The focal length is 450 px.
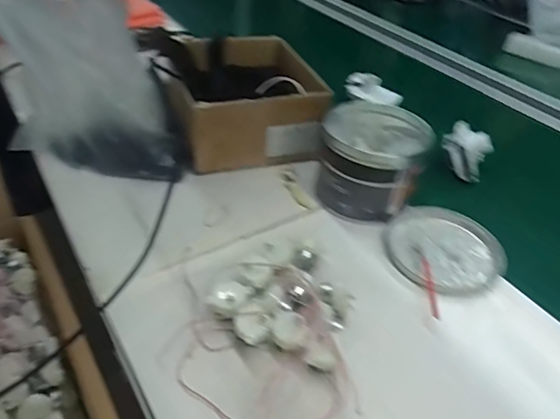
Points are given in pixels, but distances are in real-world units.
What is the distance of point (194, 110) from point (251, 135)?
87mm

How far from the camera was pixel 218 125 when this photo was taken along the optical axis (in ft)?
1.823

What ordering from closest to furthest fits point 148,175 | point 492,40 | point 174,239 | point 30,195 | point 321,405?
point 321,405
point 174,239
point 148,175
point 30,195
point 492,40

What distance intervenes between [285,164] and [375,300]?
24.9 cm

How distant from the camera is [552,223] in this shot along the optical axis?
0.862 meters

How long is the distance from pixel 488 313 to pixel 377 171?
0.626 feet

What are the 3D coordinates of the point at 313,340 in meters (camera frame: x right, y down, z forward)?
(0.029, 0.114, 0.389)

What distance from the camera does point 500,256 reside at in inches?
19.95

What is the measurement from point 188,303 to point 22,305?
0.270 meters

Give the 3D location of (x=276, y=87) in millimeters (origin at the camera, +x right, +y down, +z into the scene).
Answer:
(-5, -183, 671)

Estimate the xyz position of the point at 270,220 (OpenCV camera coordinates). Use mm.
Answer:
(-11, 13, 536)

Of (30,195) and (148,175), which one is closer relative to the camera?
(148,175)

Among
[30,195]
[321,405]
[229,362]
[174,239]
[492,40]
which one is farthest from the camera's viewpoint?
[492,40]

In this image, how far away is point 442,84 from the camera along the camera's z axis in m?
1.356

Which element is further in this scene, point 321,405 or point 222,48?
point 222,48

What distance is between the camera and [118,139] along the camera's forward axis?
64.9 centimetres

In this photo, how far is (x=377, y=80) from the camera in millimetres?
772

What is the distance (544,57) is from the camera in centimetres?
102.7

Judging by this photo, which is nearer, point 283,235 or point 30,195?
point 283,235

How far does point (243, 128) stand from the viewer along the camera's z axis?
0.574 meters

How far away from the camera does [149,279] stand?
0.446 m

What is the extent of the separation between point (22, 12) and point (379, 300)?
20.54 inches

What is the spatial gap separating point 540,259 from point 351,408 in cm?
70.5
